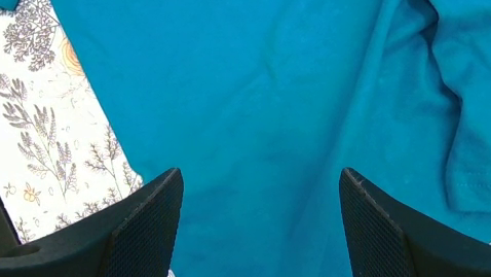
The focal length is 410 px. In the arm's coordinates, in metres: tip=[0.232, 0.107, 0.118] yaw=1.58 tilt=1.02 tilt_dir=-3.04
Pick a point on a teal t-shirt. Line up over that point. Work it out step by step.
Teal t-shirt: at (275, 33)
Where the gripper would land: (286, 181)
Error right in the image ≈ -0.005 m
Error up in the image ≈ 0.095 m
Image right, in the arm's axes = (cos(yaw), sin(yaw)) = (cos(1.58), sin(1.58)) = (-0.009, 1.000)
Image up, in the arm's axes = (-sin(yaw), cos(yaw)) = (-1.000, -0.009)
Move = error right × image right + error up × image up = -0.005 × (-0.009, 1.000) + 0.095 × (-1.000, -0.009) = (-0.095, -0.006) m
New position = tip + move = (0.232, 0.107) + (-0.095, -0.006) = (0.137, 0.101) m
Length of the move = √((-0.095)² + (-0.006)²) = 0.095 m
Lined up before the move (within 0.02 m)? 0.095 ≥ 0.02, so no
